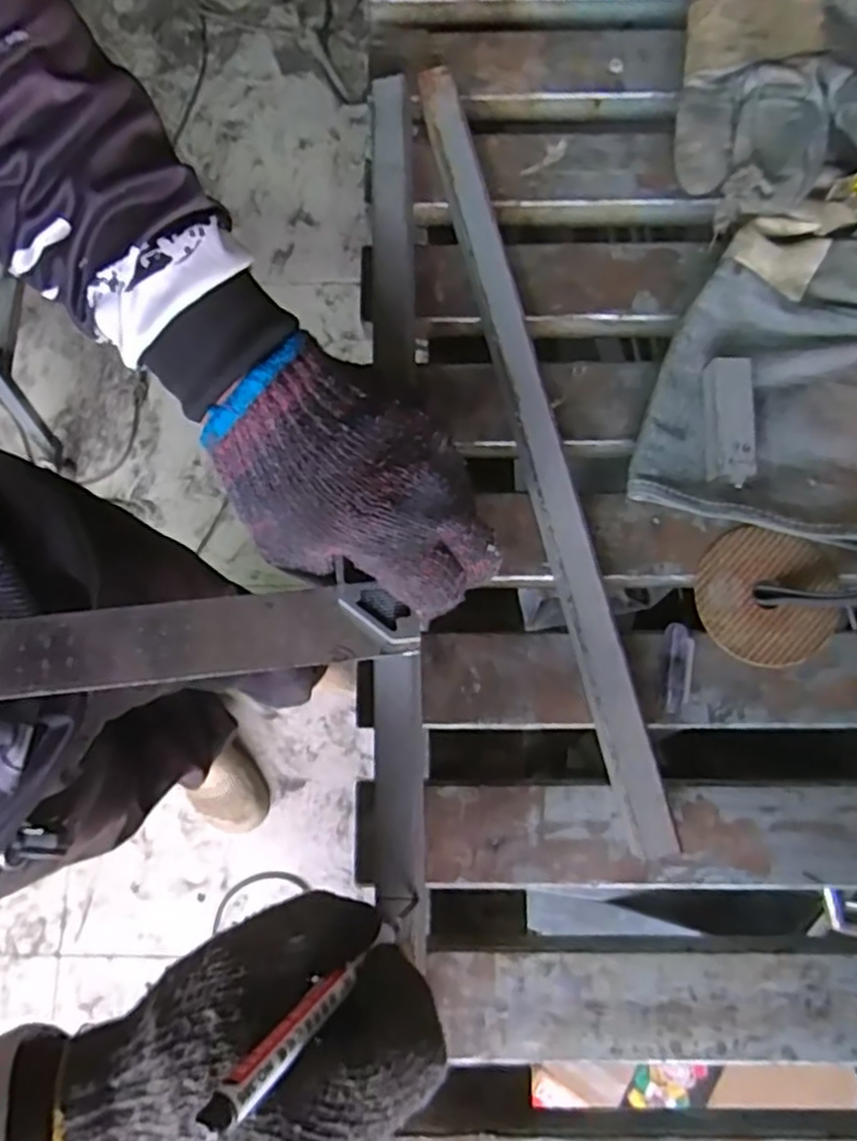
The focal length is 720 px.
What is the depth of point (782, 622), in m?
0.37
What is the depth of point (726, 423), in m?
0.37
